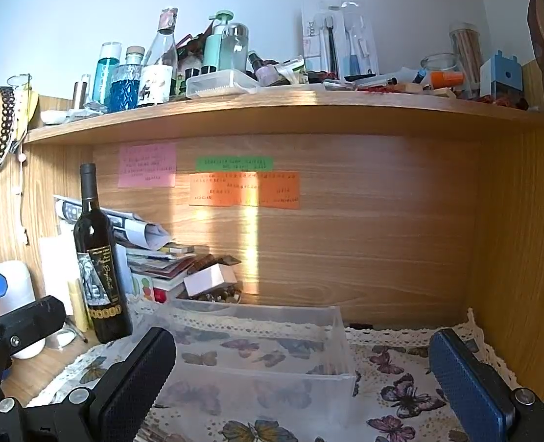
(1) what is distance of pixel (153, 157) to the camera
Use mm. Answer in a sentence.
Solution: Relative to the camera, pixel (153, 157) sits at a depth of 561 millimetres.
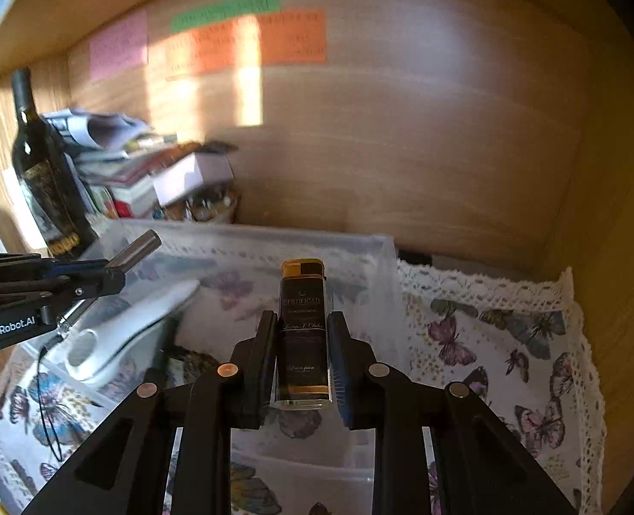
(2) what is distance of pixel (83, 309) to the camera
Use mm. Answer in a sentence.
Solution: Relative to the camera, pixel (83, 309) sits at a depth of 121 millimetres.
